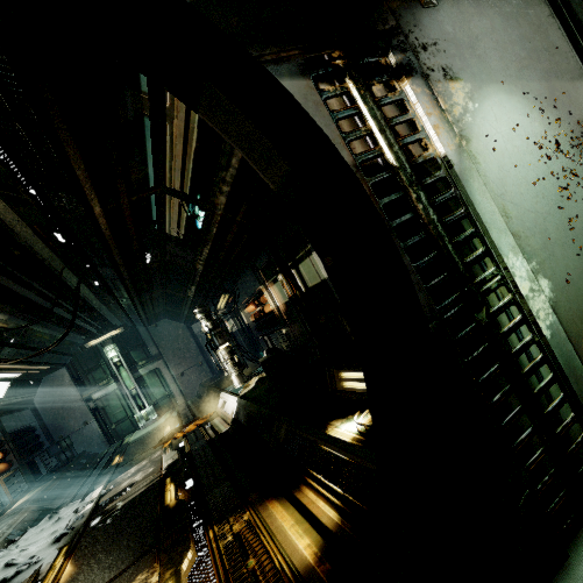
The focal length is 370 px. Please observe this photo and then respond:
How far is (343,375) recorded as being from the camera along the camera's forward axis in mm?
4454

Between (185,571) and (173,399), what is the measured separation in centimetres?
1534

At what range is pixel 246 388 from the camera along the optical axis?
912cm

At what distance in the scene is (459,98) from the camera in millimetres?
2203

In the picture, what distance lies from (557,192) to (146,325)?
57.5 ft

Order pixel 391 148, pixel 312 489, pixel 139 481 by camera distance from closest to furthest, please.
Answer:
pixel 391 148, pixel 312 489, pixel 139 481

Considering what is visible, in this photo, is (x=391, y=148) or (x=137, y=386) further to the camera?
(x=137, y=386)

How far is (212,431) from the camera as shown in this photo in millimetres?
8934

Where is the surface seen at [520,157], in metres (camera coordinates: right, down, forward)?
(1.46, -0.85, 2.28)

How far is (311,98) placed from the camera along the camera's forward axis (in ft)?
6.00

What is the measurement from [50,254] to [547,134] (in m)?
7.84

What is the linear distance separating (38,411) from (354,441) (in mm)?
17749

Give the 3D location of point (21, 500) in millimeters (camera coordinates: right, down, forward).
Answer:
(-7865, 6136, 11420)

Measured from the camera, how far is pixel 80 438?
16.7 meters

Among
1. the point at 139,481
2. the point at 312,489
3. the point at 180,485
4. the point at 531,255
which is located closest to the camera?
the point at 531,255

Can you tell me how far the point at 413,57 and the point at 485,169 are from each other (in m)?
0.77

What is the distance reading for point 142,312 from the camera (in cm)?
1394

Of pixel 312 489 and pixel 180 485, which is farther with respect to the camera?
pixel 180 485

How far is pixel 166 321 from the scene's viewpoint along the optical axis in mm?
18684

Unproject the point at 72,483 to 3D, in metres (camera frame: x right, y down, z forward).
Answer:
(-6.93, 6.12, 12.32)

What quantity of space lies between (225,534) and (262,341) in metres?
8.44

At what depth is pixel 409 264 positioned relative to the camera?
1814mm

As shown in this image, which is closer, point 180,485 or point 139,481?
point 180,485
